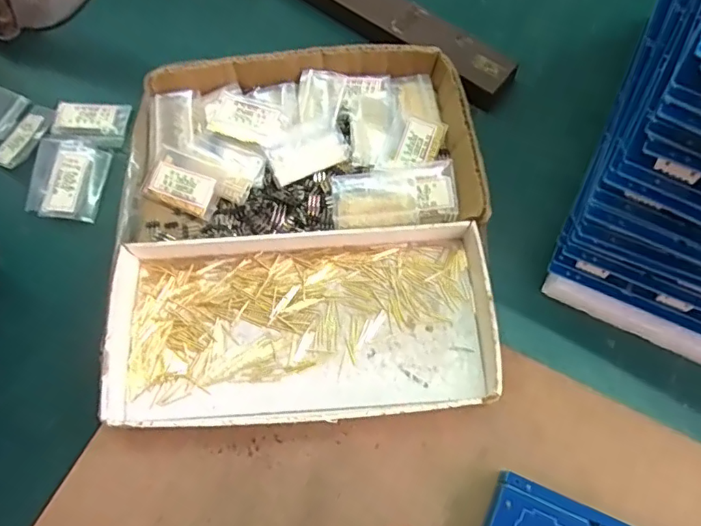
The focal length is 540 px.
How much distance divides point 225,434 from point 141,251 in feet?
0.36

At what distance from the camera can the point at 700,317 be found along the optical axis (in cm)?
27.1

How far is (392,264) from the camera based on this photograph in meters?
0.30

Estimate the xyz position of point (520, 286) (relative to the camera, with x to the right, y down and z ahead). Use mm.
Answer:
(92, 13, 296)

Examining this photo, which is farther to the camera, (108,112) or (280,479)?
(108,112)

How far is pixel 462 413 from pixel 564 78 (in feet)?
0.71

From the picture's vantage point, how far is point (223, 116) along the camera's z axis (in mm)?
320

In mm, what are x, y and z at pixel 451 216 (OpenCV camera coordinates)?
(56, -26, 302)

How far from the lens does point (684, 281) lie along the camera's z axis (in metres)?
0.26

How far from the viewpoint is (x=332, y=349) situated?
28.0cm

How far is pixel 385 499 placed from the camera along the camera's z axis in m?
0.26

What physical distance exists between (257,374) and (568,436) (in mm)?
156

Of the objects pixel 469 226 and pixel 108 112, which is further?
pixel 108 112

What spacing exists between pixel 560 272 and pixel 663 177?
3.17 inches

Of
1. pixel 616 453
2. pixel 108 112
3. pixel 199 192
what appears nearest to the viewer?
pixel 616 453

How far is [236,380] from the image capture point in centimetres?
27.7

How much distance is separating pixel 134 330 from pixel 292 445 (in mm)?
102

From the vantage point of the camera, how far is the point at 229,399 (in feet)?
0.90

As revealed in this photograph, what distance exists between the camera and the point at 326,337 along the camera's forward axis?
28.3 cm

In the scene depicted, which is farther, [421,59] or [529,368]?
[421,59]

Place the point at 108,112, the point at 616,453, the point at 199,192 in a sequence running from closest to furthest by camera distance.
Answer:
the point at 616,453, the point at 199,192, the point at 108,112

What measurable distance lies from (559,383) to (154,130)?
26.7cm

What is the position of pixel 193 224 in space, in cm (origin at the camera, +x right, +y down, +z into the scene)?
(-8.9, -2.2, 30.6)
